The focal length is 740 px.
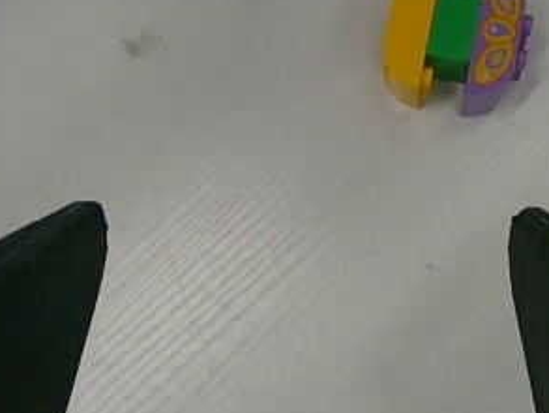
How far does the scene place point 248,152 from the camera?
34.6 centimetres

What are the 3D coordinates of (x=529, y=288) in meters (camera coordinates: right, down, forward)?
(0.046, 0.015, 0.132)

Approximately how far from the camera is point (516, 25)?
0.985 feet

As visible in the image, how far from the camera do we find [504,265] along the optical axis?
1.041 ft

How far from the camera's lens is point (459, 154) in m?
0.328

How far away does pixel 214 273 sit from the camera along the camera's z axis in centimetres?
34.0

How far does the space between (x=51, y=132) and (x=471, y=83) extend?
0.665 ft

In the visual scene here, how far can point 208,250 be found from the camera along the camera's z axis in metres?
0.342

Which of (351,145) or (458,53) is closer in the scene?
(458,53)

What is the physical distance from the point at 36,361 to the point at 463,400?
0.760 feet

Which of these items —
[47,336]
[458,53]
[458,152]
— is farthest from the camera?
[458,152]

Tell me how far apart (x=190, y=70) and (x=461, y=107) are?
13.2 cm

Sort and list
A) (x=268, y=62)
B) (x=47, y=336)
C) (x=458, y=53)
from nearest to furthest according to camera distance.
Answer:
1. (x=47, y=336)
2. (x=458, y=53)
3. (x=268, y=62)

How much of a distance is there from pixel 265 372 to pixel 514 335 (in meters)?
0.109

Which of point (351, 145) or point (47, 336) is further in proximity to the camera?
point (351, 145)

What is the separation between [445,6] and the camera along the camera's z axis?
30.8cm

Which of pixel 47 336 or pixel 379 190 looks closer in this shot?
pixel 47 336

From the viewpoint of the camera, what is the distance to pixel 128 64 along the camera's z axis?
36.4cm

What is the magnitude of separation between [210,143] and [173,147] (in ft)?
0.060

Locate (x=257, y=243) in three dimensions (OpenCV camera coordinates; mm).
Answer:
(-7, 16, 339)

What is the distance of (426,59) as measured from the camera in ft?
1.019

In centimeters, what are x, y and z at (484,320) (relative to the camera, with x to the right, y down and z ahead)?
(9.1, 4.9, 31.6)

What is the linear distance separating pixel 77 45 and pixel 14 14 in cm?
4.1
